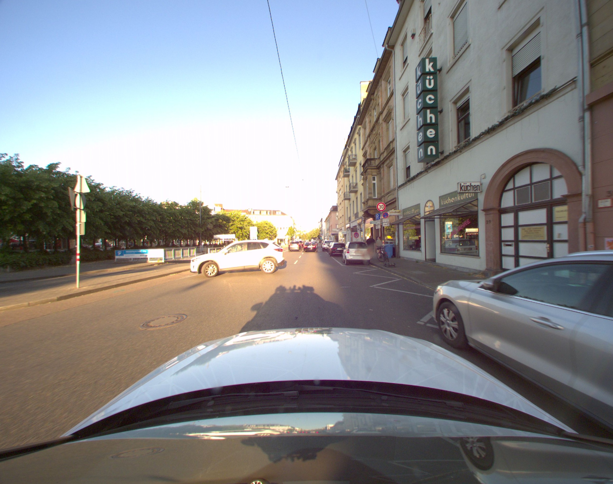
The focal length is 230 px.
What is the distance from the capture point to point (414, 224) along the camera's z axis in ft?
52.6

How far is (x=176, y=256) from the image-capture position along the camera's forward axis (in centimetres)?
2123

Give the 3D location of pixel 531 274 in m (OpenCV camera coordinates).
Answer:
(2.33, 0.35, 2.42)

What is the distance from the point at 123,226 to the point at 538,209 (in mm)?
31710

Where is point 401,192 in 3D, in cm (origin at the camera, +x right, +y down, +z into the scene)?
(653, -342, 1654)

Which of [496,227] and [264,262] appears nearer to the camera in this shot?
[496,227]

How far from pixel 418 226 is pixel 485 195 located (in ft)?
18.6

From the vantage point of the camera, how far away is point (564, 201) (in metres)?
5.90

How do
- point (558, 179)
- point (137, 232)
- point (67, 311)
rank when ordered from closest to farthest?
point (67, 311)
point (558, 179)
point (137, 232)

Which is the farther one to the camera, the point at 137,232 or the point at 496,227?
the point at 137,232

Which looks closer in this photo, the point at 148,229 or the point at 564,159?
the point at 564,159

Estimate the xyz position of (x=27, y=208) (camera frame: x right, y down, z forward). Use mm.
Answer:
(-17054, -1912, 13808)

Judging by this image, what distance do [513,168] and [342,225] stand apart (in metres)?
43.4

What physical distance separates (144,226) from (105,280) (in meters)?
19.0

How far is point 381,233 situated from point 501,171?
545 inches

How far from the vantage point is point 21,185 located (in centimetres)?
1412

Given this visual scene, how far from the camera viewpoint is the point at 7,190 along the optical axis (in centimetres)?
1309

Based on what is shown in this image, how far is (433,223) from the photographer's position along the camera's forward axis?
1320 cm

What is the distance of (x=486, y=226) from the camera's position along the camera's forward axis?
336 inches

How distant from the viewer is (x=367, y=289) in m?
7.37

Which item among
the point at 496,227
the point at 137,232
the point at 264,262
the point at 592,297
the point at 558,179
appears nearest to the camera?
the point at 592,297

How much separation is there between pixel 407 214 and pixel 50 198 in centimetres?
2390

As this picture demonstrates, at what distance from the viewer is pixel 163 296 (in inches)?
277
